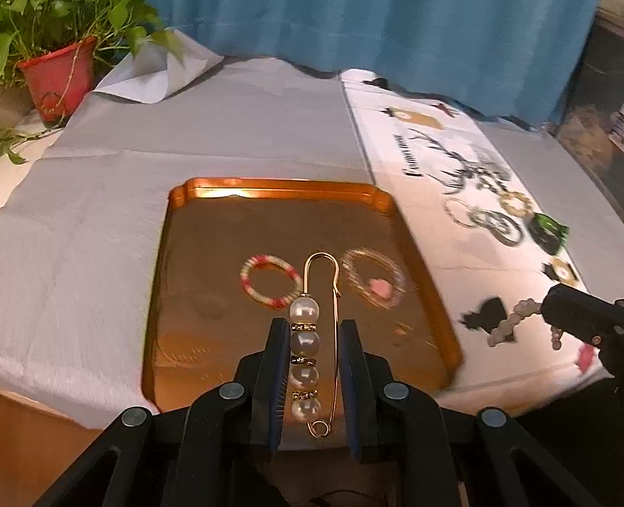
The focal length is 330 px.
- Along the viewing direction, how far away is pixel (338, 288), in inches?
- 11.2 in
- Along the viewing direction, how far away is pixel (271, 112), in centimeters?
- 49.2 cm
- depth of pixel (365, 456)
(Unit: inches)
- 2.6 in
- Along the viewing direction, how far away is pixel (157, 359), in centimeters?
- 22.0 cm
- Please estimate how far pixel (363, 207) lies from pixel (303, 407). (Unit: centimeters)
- 27.8 cm
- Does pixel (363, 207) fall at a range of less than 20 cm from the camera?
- Nope
